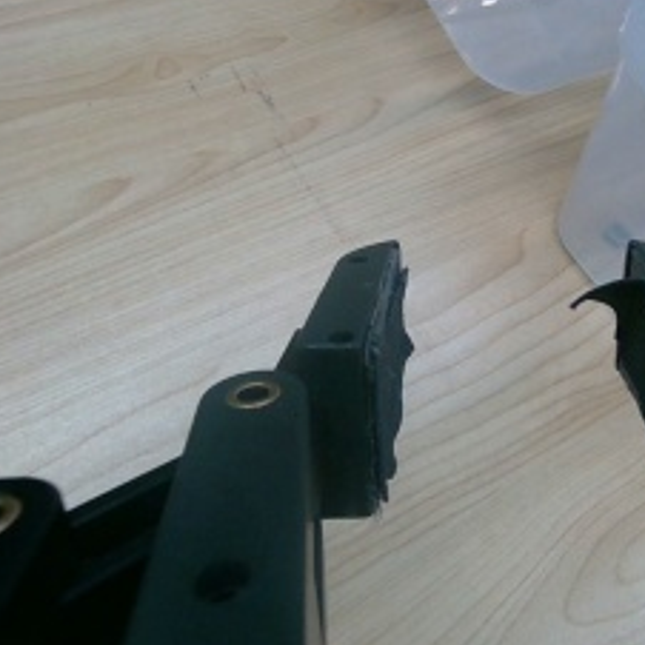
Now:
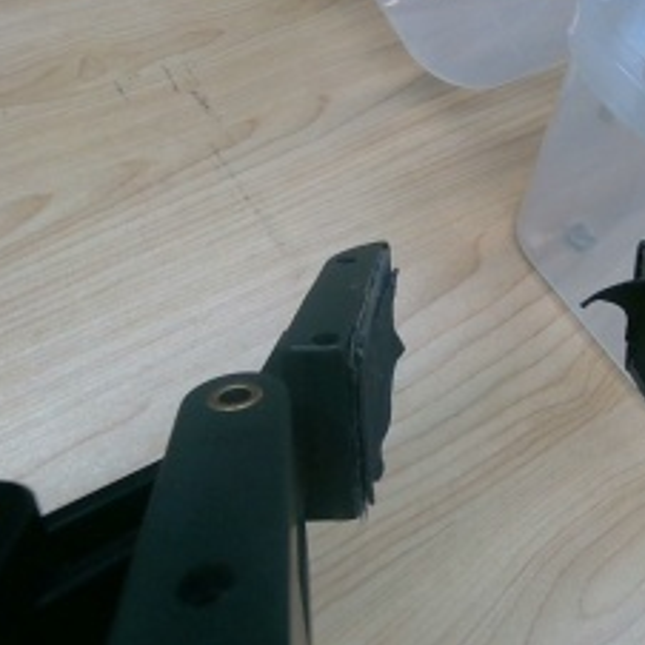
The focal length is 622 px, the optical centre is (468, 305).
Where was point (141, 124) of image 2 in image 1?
[212, 118]
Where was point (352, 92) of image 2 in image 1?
[405, 96]
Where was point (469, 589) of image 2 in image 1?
[513, 551]
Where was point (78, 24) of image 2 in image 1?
[156, 28]
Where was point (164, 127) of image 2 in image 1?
[232, 121]
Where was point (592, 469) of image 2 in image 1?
[628, 447]
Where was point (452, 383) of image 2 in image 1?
[497, 363]
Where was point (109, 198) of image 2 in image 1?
[183, 183]
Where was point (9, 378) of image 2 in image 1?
[93, 340]
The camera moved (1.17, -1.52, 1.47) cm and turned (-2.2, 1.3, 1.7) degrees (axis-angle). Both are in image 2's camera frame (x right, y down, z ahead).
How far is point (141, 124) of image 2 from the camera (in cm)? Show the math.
Same point in image 1: (212, 118)
Lens distortion: small
With the camera's turn undone = (212, 118) rotated by (2.2, -1.3, -1.7) degrees = (186, 98)
Disparity in x = 186 - 141 = 45 px
Pixels from centre = 186 - 468 = -282 px
Depth = (focal length × move right - pixels from centre × move ahead) / disparity = (622 × 1.17 - (-282) × 1.47) / 45 = (727.74 - (-414.54)) / 45 = 1142.28 / 45 = 25.4 cm
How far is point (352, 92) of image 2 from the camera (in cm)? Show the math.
Same point in image 1: (405, 96)
Lens distortion: small
With the camera's turn undone = (405, 96) rotated by (2.2, -1.3, -1.7) degrees = (383, 71)
Disparity in x = 383 - 352 = 31 px
Pixels from centre = 383 - 468 = -85 px
Depth = (focal length × move right - pixels from centre × move ahead) / disparity = (622 × 1.17 - (-85) × 1.47) / 31 = (727.74 - (-124.95)) / 31 = 852.69 / 31 = 27.5 cm
